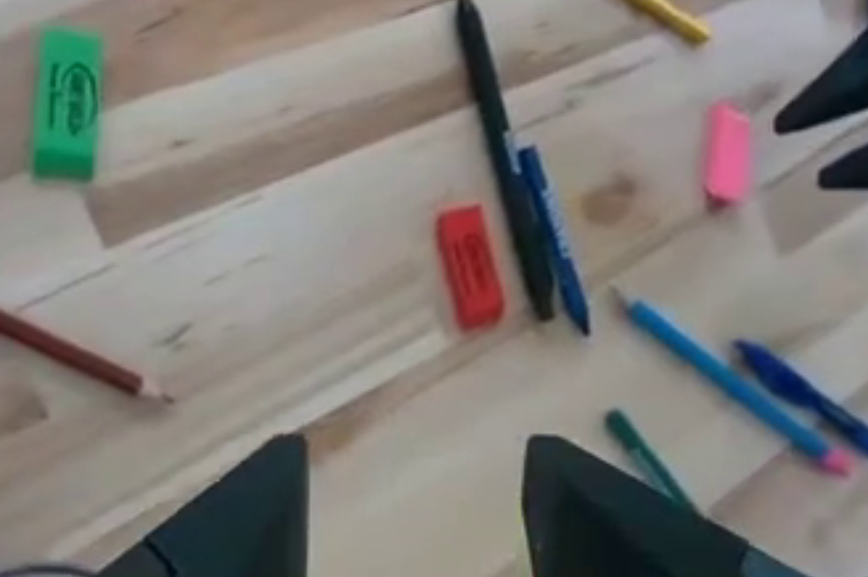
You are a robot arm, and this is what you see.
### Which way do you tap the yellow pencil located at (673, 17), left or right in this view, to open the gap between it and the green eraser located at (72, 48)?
right

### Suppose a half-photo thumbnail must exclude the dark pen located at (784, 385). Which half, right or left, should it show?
left

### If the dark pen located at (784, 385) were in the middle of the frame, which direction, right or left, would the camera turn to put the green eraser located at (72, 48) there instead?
left

